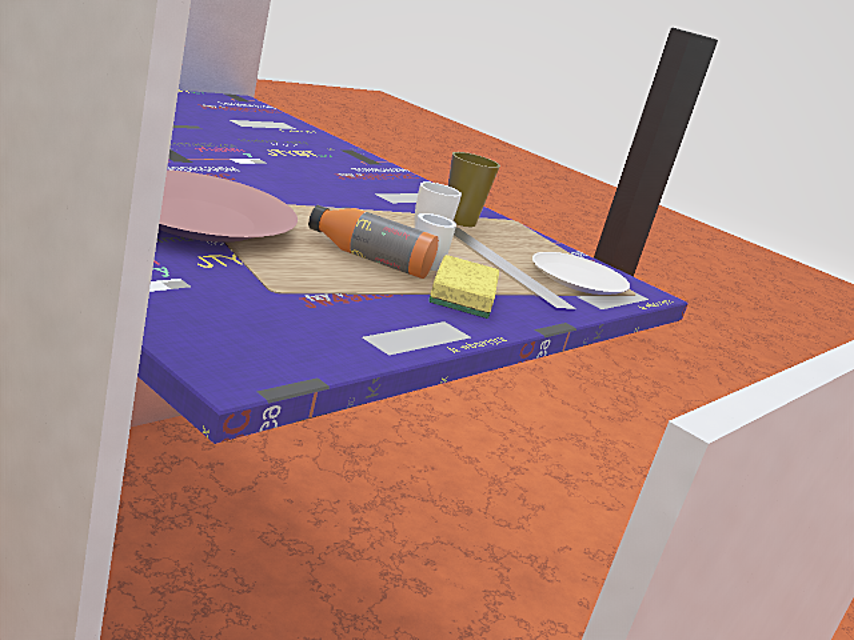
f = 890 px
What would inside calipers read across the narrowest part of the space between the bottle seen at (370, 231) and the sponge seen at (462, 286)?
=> ~1 cm
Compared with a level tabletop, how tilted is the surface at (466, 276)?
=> ~0°
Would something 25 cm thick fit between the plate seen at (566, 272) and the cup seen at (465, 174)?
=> No
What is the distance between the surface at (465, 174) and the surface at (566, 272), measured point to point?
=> ~20 cm
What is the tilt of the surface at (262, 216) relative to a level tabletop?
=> ~22°
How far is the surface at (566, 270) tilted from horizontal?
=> ~1°
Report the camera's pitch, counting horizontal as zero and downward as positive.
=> ~21°
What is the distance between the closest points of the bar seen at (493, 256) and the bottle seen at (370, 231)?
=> ~12 cm
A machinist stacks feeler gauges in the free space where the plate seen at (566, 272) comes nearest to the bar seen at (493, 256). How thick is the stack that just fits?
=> ~2 cm
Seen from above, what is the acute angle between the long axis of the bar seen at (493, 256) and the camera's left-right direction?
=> ~59°
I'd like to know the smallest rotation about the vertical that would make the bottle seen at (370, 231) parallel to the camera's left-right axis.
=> ~19°
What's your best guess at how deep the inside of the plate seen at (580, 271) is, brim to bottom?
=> ~1 cm
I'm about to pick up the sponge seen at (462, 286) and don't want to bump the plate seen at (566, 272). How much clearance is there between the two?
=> ~11 cm
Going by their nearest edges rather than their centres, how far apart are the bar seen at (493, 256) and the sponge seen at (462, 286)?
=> ~5 cm
